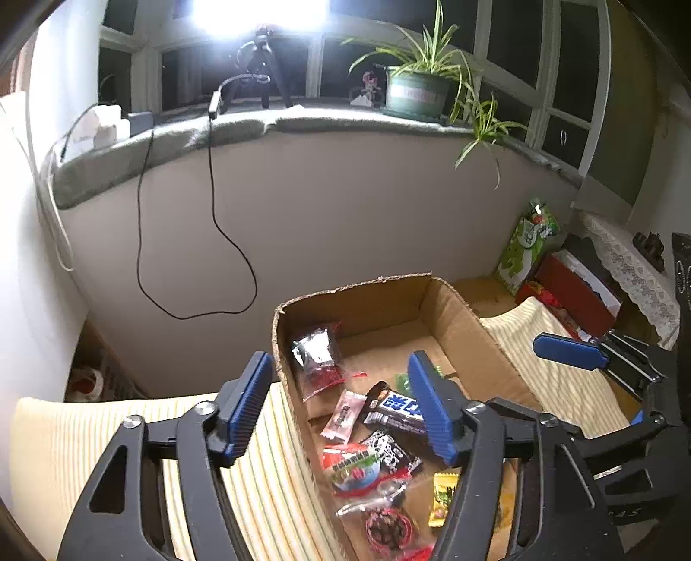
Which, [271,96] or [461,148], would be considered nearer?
[271,96]

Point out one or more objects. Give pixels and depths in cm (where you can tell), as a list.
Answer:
- green snack bag (525, 246): 66.8 cm
- grey-topped window ledge (346, 125)
- potted spider plant (417, 91): 40.7 cm
- red box (570, 289)
- small tripod (264, 65): 35.5 cm

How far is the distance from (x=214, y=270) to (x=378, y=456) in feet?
1.388

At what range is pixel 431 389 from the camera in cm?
9.0

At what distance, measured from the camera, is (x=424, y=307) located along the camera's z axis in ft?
0.932

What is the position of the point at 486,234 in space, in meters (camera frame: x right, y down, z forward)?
(0.416, -0.148, 0.668)

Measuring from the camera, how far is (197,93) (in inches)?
30.78

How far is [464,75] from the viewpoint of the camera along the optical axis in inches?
12.73

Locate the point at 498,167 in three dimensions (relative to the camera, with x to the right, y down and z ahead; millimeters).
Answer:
(387, -294, 523)

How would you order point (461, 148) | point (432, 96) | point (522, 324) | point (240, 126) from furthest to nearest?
point (461, 148) > point (432, 96) > point (240, 126) > point (522, 324)

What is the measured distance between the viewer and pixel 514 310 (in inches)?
12.87

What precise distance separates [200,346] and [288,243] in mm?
329

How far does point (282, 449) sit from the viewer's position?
18.6 centimetres

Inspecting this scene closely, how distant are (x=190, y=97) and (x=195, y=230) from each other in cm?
89.3

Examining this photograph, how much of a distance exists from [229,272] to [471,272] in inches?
26.80

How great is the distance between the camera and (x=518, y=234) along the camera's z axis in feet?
2.249

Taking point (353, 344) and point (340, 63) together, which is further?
point (340, 63)

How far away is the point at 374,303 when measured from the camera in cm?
26.1
